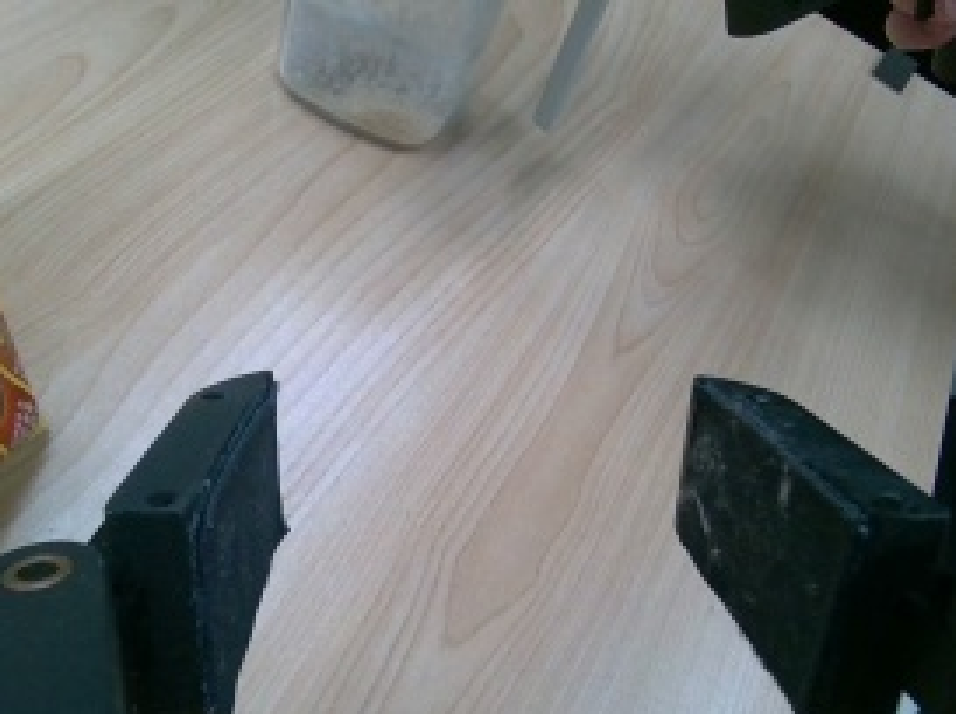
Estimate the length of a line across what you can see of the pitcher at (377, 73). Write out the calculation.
Actual size ≈ 7.2 cm
Edge pixels: (281, 73), (470, 73)
Size in pixels = 470 - 281 = 189 px
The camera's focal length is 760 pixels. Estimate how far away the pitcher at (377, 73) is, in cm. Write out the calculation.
Distance from the camera = focal length × actual size / size in pixels = 760 × 7.2 / 189 = 29.0 cm
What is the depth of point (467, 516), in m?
0.224
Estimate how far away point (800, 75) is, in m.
0.418
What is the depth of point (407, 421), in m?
0.235
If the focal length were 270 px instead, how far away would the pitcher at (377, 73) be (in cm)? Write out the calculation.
Distance from the camera = focal length × actual size / size in pixels = 270 × 7.2 / 189 = 10.3 cm
